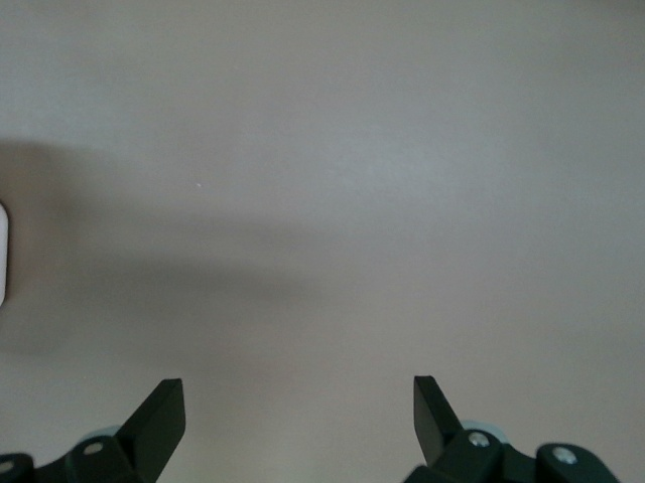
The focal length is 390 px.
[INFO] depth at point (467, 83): 554 mm
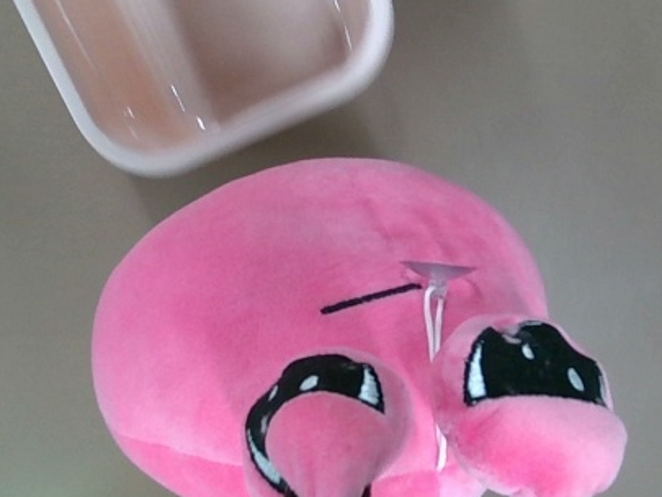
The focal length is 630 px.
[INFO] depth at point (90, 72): 488 mm
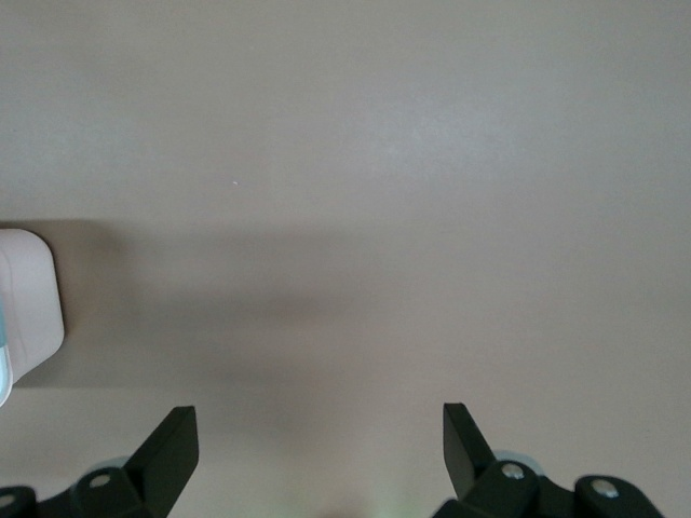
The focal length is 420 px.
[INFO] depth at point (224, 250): 595 mm
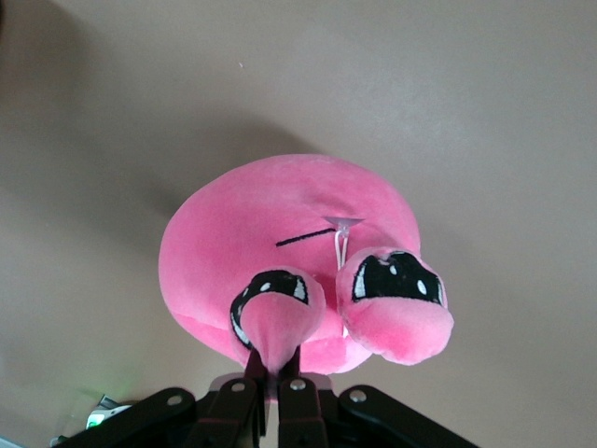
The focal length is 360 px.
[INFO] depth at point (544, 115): 431 mm
